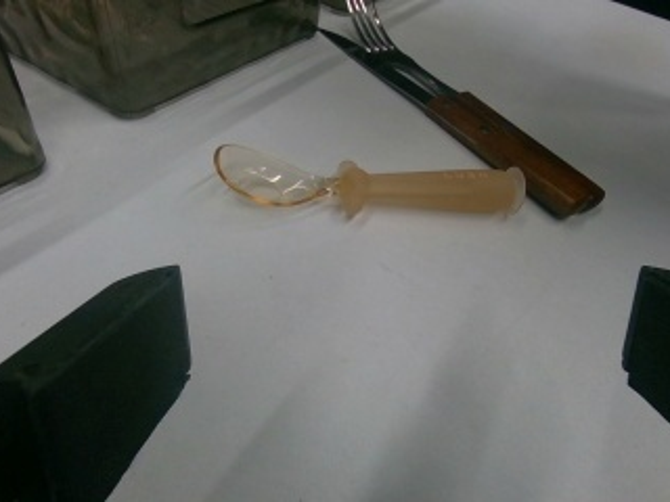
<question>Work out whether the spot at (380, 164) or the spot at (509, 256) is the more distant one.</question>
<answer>the spot at (380, 164)</answer>
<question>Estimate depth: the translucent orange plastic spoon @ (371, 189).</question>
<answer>186 millimeters</answer>
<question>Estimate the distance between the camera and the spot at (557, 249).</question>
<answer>190 millimeters</answer>
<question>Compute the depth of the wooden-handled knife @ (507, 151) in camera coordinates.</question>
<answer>212 millimeters</answer>
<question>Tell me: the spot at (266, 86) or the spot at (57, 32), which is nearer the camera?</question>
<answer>the spot at (57, 32)</answer>
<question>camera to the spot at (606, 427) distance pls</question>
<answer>137 millimeters</answer>
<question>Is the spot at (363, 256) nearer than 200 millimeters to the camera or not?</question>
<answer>yep</answer>
